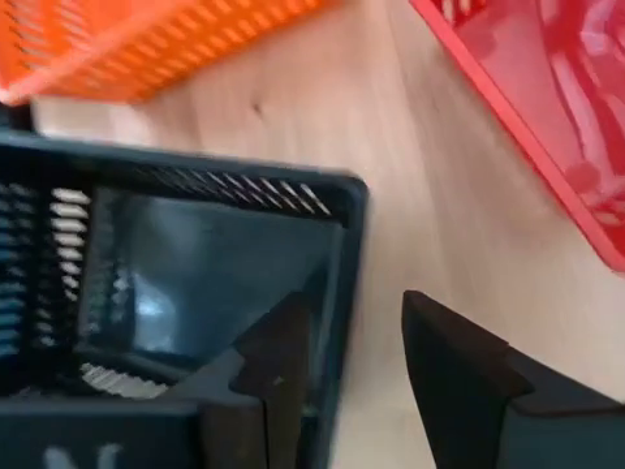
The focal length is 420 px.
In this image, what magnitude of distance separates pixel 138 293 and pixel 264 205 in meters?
0.085

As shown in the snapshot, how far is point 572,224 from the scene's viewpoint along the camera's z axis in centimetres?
15.8

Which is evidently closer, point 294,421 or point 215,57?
point 294,421

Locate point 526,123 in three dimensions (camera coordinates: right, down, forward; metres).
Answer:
(0.083, -0.043, 0.160)

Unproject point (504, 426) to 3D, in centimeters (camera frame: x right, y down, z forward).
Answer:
(2.8, 2.8, 5.9)

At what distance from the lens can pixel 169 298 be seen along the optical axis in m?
0.203

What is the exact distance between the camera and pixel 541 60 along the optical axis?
159 mm

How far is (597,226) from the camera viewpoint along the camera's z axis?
0.105 meters

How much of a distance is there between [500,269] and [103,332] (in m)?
0.189

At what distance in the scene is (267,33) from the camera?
7.35 inches

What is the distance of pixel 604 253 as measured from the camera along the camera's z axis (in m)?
0.105

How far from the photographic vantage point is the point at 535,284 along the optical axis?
162 millimetres

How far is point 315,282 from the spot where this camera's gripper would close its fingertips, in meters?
0.074

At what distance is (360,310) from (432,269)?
35mm

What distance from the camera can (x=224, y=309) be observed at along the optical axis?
0.639 feet

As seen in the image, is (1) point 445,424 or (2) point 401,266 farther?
(2) point 401,266

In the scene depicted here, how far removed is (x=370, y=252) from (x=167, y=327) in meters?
0.104

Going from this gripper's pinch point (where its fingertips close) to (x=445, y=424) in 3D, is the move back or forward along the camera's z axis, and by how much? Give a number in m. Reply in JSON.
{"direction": "back", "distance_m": 0.031}

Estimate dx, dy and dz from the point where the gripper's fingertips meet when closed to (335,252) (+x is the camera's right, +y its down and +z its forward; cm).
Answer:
(-0.3, -1.1, 7.2)

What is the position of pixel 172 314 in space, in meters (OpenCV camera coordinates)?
(-0.067, 0.038, 0.203)

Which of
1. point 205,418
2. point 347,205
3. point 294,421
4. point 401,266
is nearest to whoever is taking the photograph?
point 205,418

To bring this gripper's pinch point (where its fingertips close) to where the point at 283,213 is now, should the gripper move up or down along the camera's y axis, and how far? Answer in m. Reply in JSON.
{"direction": "up", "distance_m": 0.028}

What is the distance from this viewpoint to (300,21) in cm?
18.5

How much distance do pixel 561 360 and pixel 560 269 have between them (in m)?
0.035

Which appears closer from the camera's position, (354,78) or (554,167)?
(554,167)

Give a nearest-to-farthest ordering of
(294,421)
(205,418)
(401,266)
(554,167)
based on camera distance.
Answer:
1. (205,418)
2. (294,421)
3. (554,167)
4. (401,266)

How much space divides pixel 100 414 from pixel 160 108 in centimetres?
19.5
